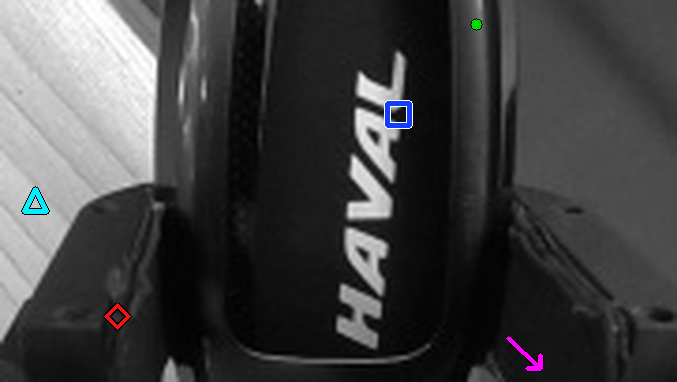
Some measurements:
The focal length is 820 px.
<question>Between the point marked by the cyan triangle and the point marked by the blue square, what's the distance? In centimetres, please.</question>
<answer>14.8</answer>
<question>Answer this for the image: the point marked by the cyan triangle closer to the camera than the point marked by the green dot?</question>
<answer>no</answer>
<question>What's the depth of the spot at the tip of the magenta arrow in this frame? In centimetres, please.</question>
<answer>8.6</answer>
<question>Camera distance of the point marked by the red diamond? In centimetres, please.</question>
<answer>7.2</answer>
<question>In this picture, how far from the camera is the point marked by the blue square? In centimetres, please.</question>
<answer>8.9</answer>
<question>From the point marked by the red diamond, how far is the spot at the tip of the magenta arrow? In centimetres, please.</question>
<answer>4.4</answer>
